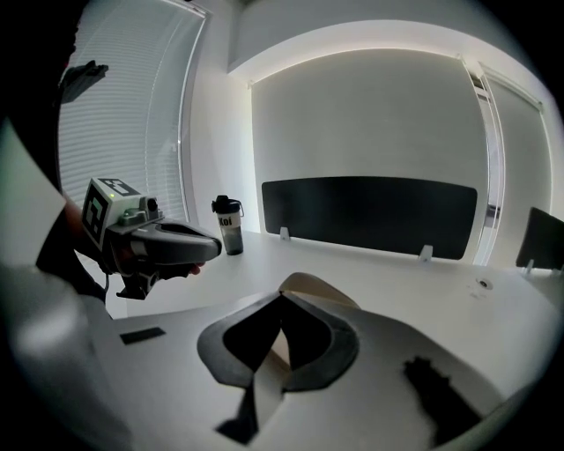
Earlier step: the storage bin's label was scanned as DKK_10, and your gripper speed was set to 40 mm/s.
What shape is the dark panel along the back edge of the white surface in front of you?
It is a long, wide rectangle with rounded top corners.
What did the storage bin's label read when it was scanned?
The storage bin's label read DKK_10.
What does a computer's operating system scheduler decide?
It decides which process or thread runs on the processor and when.
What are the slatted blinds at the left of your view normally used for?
They are used to control the light coming through a window and to give privacy.
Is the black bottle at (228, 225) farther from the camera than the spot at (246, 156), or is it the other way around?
spot at (246, 156)
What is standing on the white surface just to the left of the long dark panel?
It is a drink bottle with a black lid.
